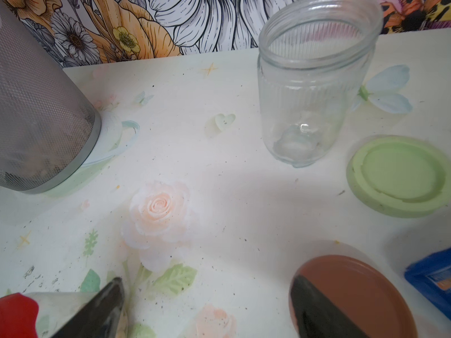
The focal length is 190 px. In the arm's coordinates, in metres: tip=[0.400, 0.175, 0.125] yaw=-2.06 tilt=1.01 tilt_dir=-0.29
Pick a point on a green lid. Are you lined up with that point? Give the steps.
Green lid: pixel (402, 175)
Where the gripper would land, going straight down: (243, 288)
Offset right in the picture ≈ 0.170 m
Offset up in the picture ≈ 0.095 m
Picture right, in the arm's axes = (cos(yaw), sin(yaw)) = (cos(-2.06), sin(-2.06)) = (-0.470, -0.883)
Picture up, in the arm's axes = (-sin(yaw), cos(yaw)) = (0.883, -0.470)
Move = offset right × picture right + offset up × picture up = 0.170 × (-0.470, -0.883) + 0.095 × (0.883, -0.470) = (0.004, -0.195) m
New position = tip + move = (0.400, 0.175) + (0.004, -0.195) = (0.404, -0.020) m
Length of the move = √(0.004² + (-0.195)²) = 0.195 m
Lined up (within 0.02 m)? 0.195 ≥ 0.02, so no
